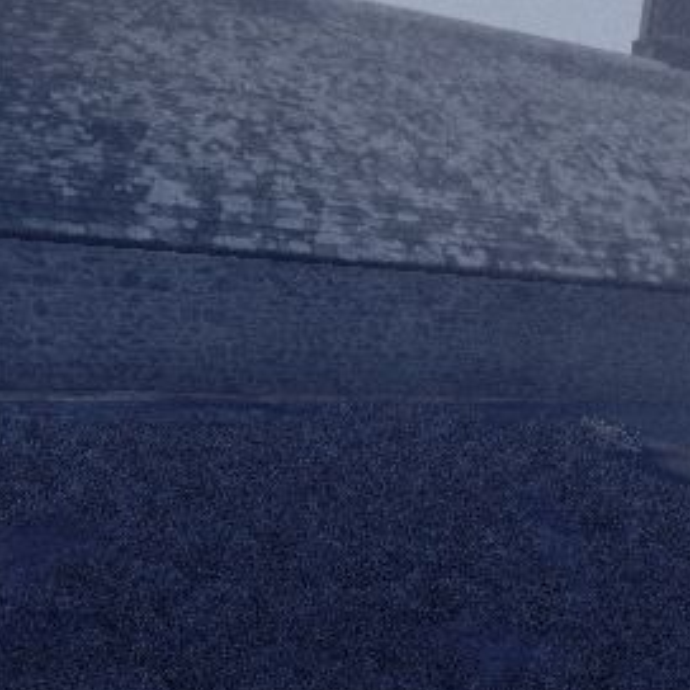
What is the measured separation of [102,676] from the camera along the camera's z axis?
5529 millimetres

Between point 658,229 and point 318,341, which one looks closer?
point 318,341

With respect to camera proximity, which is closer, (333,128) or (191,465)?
(191,465)

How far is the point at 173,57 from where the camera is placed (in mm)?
20439

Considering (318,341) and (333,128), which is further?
(333,128)

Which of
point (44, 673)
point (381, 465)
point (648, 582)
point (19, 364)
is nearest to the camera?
point (44, 673)

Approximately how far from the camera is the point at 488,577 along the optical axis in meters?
7.48

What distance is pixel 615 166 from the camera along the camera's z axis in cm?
2216

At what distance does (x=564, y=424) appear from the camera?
49.5 feet

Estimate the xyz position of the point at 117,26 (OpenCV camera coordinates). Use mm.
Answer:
(-4751, -6622, 20632)

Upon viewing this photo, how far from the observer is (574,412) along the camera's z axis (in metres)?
18.0

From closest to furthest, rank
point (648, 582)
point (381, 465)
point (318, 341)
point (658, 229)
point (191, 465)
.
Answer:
point (648, 582)
point (191, 465)
point (381, 465)
point (318, 341)
point (658, 229)

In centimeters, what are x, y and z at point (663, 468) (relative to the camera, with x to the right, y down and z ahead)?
(550, 208, 1334)

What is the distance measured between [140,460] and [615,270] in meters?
13.0

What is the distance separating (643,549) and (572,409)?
33.2 ft

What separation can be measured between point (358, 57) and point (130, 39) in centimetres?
536

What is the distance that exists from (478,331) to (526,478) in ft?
25.1

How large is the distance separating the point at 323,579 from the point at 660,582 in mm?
3282

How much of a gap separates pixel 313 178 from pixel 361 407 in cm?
630

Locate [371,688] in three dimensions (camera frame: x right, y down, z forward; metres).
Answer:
(0.16, 2.27, 5.08)

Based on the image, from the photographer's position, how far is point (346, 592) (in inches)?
276

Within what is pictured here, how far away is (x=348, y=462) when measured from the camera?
11084mm

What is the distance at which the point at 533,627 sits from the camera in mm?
6924
